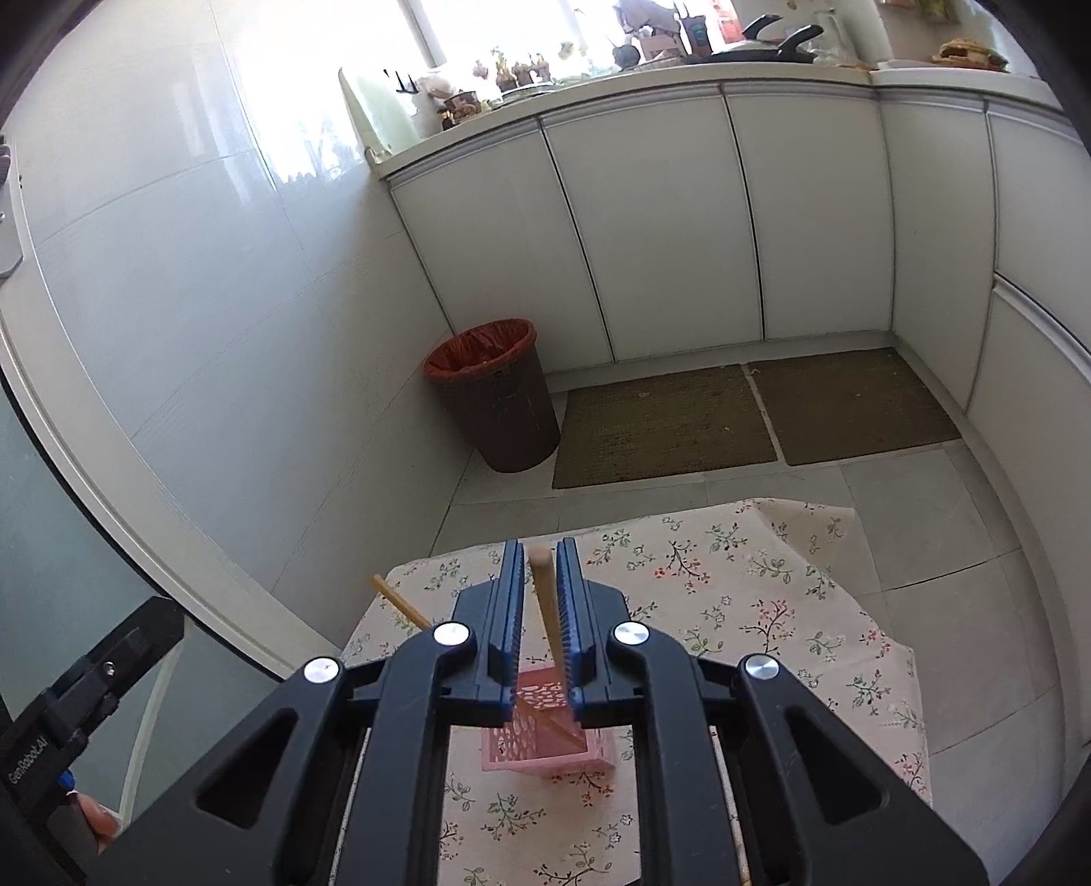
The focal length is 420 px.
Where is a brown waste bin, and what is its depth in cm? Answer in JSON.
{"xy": [486, 373], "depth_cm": 81.5}
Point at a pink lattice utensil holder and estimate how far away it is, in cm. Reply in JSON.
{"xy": [524, 745], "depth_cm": 24.6}
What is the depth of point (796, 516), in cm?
40.5
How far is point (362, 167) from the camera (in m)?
0.737
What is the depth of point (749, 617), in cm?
32.4
